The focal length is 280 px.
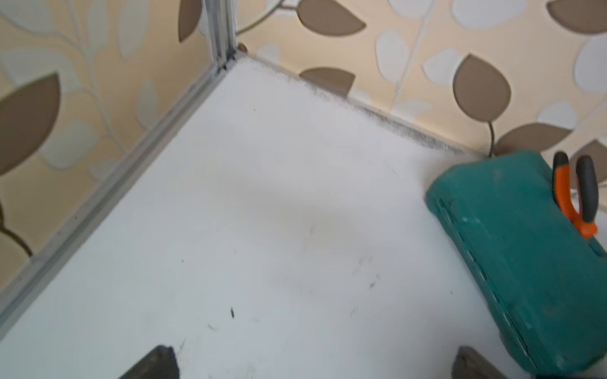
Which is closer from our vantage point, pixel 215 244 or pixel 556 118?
pixel 215 244

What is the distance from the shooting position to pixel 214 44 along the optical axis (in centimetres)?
52.1

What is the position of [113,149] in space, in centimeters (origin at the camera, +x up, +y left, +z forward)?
(5.0, 25.9, 39.8)

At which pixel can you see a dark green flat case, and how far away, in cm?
(541, 265), 31.3 cm

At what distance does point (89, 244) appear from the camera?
0.32 m

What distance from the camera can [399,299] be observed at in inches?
12.92

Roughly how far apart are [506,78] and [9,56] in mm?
560

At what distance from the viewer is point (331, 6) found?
0.43 meters

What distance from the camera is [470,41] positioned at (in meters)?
0.39

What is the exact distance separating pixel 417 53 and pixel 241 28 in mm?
302

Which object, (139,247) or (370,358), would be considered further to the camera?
(139,247)

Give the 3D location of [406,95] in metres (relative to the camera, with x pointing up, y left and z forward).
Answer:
(0.148, -0.174, 0.476)

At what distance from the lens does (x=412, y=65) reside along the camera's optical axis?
0.44 m

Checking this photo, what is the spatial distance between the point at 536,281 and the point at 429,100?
0.956ft

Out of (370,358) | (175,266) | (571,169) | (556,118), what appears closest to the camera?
(370,358)

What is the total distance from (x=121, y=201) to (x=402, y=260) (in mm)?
351

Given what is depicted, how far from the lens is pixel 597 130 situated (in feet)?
1.31

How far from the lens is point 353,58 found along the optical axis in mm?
468
